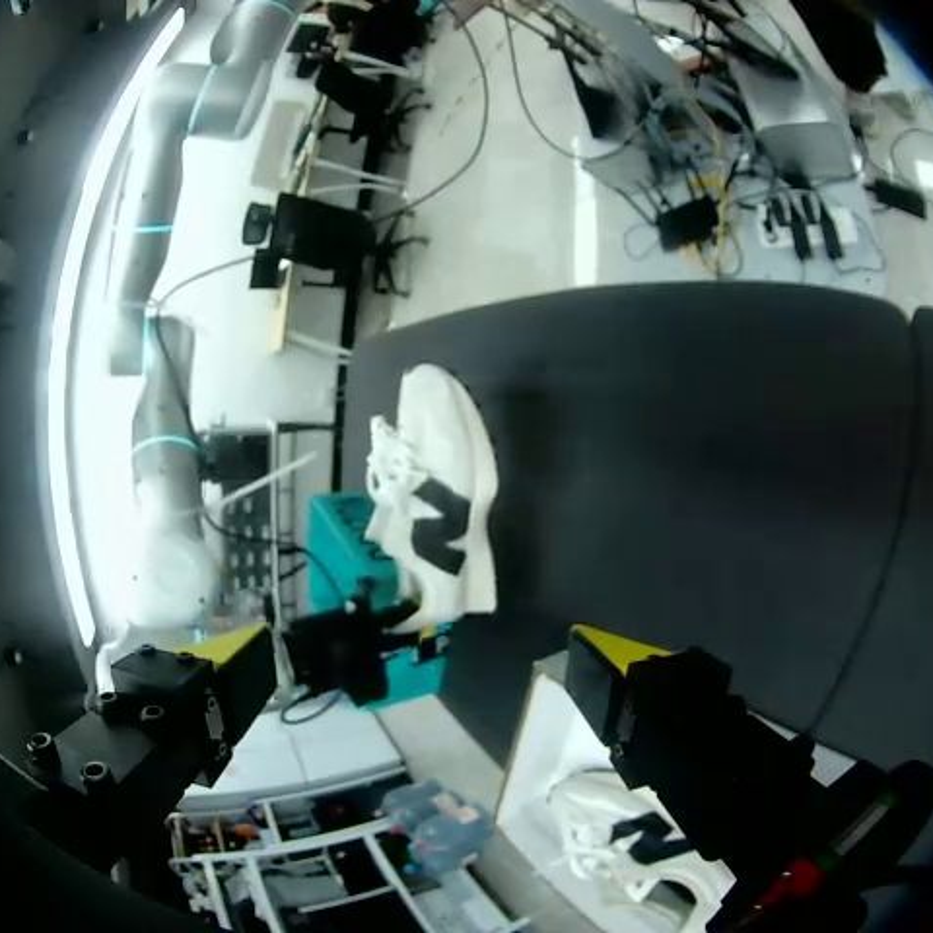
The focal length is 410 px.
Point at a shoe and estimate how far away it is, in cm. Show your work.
Pixel: (432, 477)
Endpoints: (374, 499), (494, 499)
Apparent size = 494 − 374 = 120 px
Actual size ≈ 12.3 cm
Distance = focal length × actual size / apparent size = 410 × 12.3 / 120 = 42.0 cm
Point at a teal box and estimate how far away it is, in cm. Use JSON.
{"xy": [368, 558], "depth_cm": 64.2}
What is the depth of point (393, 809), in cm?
193.6
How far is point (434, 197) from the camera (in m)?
2.117
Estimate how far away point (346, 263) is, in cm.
226.7
